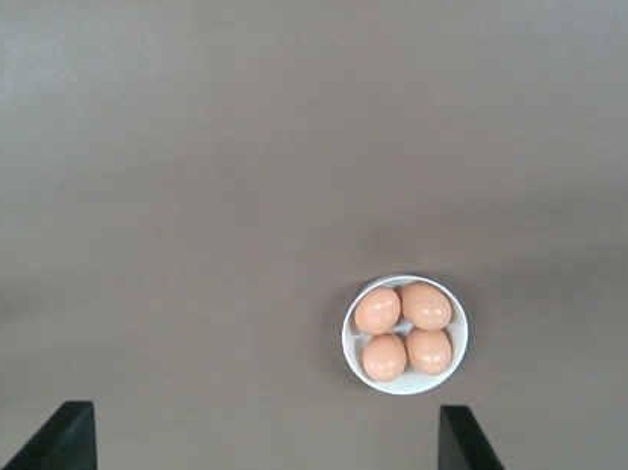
Which would more easily pass through a narrow gap, the white bowl at (413, 383) or the orange-brown egg at (383, 357)?
A. the white bowl
B. the orange-brown egg
=> B. the orange-brown egg
Could the robot's hand more easily wrap fully around the white bowl at (413, 383) than around the orange-brown egg at (383, 357)?
A. no
B. yes
=> A. no
